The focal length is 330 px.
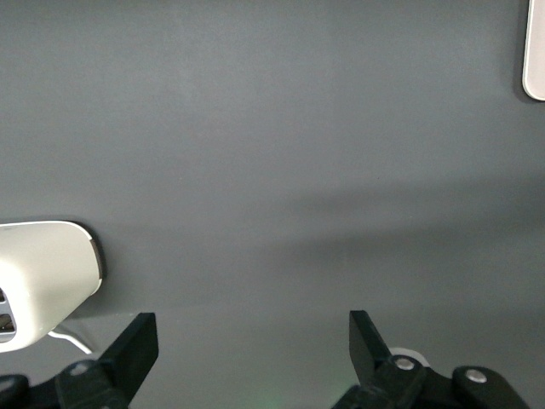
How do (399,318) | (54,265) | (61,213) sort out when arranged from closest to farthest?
(54,265) < (61,213) < (399,318)

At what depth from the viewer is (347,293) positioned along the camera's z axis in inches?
22.33

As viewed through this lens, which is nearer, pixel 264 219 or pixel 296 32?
pixel 296 32

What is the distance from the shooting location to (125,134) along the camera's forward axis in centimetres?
49.8

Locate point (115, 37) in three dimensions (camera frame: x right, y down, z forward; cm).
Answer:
(-22.6, -24.2, 46.3)

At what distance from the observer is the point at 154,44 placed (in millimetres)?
465

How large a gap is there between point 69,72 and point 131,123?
0.110 meters

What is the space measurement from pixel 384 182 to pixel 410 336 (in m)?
0.289

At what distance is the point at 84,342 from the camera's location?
0.599 meters

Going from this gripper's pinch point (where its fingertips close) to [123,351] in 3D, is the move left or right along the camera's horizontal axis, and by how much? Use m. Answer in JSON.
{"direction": "left", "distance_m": 0.044}

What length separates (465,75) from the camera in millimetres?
474

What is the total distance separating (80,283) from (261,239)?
0.279 m

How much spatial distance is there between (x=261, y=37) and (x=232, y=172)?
0.646 ft

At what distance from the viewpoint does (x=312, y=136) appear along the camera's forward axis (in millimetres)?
498

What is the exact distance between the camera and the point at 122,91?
1.582 ft

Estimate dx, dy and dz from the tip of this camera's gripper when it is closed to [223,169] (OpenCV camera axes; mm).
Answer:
(-70, -121, 348)

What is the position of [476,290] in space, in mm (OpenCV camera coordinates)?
(347, 141, 564)

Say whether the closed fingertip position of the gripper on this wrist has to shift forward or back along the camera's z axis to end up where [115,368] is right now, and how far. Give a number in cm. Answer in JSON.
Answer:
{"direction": "back", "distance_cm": 4.9}

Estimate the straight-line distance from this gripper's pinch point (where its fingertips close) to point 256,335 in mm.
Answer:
458

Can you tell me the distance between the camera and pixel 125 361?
0.393ft

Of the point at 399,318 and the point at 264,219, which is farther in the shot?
the point at 399,318

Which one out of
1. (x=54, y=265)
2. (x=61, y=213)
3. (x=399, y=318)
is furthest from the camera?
(x=399, y=318)

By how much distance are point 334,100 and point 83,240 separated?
1.445ft

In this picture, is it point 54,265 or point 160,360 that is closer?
point 54,265

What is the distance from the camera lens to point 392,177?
0.514m

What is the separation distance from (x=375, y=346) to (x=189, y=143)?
444 millimetres

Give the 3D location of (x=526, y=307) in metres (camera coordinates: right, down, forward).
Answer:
(0.439, 0.173, 0.571)
